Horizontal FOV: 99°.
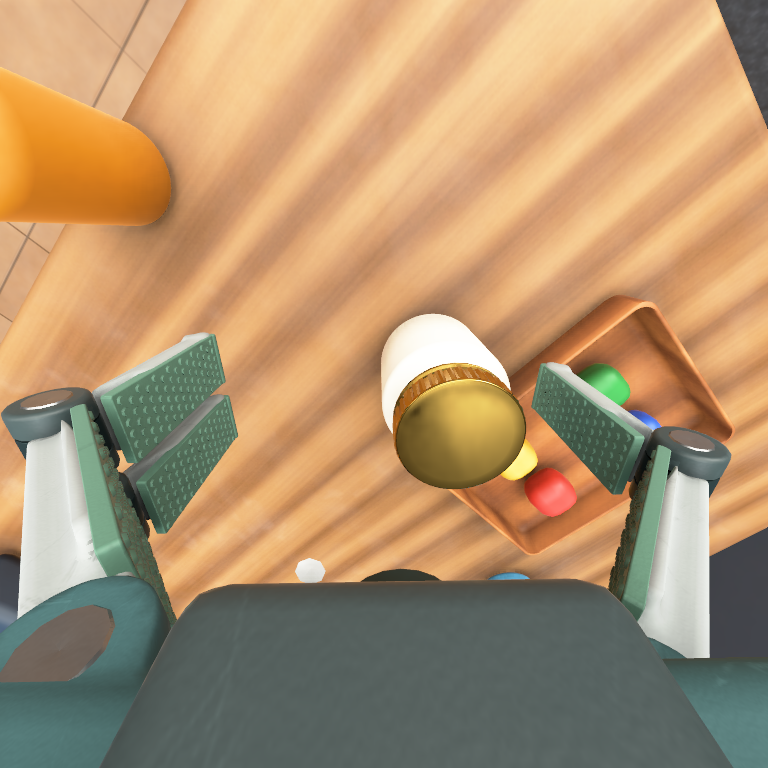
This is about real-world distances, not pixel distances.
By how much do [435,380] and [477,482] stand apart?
56 mm

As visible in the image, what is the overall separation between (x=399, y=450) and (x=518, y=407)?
5.5cm

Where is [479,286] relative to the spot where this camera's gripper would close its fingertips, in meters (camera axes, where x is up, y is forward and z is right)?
(0.066, 0.042, 0.064)

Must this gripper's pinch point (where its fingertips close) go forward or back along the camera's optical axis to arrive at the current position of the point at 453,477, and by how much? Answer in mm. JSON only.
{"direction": "back", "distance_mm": 20}

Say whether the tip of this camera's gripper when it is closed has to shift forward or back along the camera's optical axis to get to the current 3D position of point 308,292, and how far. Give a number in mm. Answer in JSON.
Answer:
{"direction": "forward", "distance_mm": 42}

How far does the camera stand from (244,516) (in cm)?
30.1

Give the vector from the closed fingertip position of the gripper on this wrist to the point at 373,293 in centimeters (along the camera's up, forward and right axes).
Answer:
(6.2, 4.3, -0.6)

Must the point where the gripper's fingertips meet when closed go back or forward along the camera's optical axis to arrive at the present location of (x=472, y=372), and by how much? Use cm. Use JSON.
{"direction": "back", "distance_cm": 3.4}

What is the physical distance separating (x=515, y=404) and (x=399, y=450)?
0.054 metres

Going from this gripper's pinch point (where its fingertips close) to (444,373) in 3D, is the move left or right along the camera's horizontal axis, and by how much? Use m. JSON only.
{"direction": "right", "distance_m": 0.027}

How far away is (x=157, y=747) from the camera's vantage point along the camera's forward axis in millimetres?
16

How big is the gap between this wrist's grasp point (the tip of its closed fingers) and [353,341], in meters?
0.068

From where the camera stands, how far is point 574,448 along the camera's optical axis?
144 millimetres

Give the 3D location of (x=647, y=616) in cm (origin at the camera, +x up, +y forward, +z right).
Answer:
(-4.5, 6.3, 5.1)

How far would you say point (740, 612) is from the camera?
95.9cm

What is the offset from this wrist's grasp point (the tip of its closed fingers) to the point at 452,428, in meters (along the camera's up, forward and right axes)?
(-0.018, -0.031, 0.031)

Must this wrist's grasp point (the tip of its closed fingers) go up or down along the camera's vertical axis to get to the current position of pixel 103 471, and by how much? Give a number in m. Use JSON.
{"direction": "down", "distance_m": 0.017}

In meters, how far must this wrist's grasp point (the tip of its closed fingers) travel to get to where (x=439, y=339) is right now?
0.039

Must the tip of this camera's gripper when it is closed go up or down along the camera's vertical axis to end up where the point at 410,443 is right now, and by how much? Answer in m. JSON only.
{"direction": "down", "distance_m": 0.025}

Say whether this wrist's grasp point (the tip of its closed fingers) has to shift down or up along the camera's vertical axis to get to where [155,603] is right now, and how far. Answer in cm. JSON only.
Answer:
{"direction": "down", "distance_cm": 2.8}
